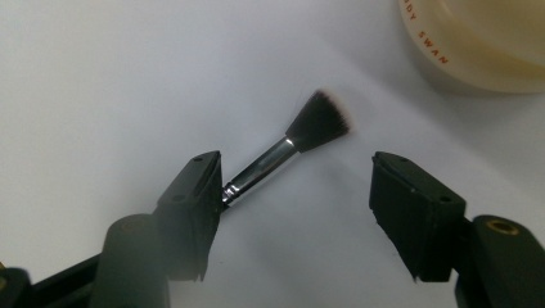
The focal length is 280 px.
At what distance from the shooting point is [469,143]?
136 mm

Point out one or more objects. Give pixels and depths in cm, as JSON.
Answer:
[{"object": "silver ferrule", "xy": [260, 168], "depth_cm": 14.0}]

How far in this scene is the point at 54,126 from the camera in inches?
6.60

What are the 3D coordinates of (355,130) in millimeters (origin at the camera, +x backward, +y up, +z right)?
(-143, 12, 43)

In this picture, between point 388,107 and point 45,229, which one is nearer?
point 388,107

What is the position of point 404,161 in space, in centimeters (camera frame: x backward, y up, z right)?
(-9.5, -0.3, 4.5)

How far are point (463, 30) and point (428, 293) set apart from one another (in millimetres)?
121

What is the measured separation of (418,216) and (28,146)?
8.36 inches

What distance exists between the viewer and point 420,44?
0.411ft

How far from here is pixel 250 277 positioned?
15.1cm

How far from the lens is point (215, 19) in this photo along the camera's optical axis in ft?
0.50

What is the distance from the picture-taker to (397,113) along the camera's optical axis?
0.461ft

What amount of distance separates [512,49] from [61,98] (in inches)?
8.75

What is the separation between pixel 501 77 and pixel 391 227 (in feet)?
0.27

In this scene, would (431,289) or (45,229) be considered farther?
(45,229)

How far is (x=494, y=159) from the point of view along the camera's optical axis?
0.13m

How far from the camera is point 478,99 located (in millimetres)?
135
